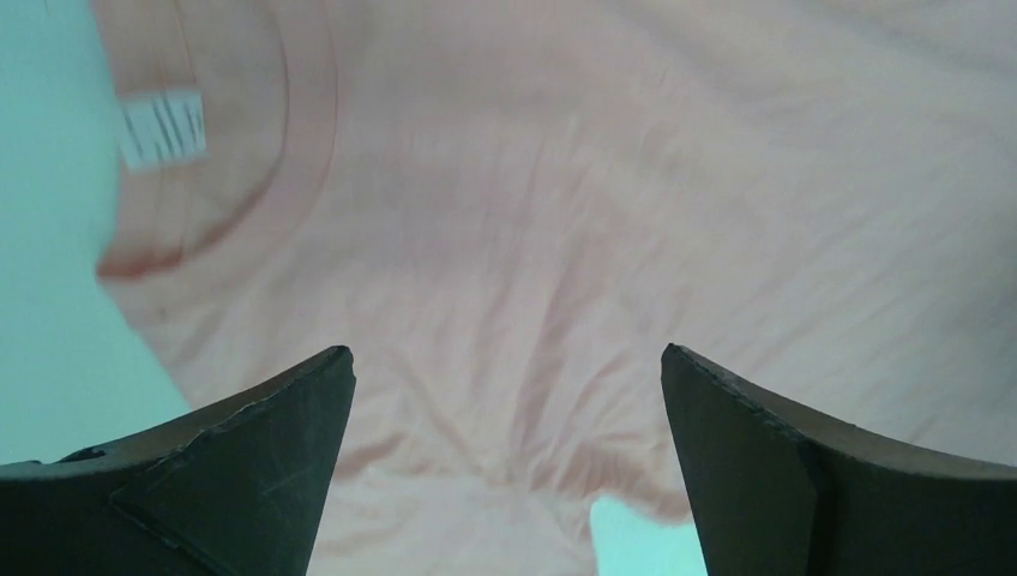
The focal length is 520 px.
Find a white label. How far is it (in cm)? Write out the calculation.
Position in the image: (163, 114)
Endpoints: (121, 136), (204, 123)
Size in pixels = sqrt((204 - 121)^2 + (136 - 123)^2) = 84 px
Physical size ≈ 3.4 cm
Depth = focal length * physical size / size in pixels = 520 * 3.4 / 84 = 21.0 cm
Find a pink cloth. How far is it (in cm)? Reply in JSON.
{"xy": [521, 189], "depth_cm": 25.9}
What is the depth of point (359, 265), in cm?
25.7
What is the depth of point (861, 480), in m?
0.06
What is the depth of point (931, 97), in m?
0.29
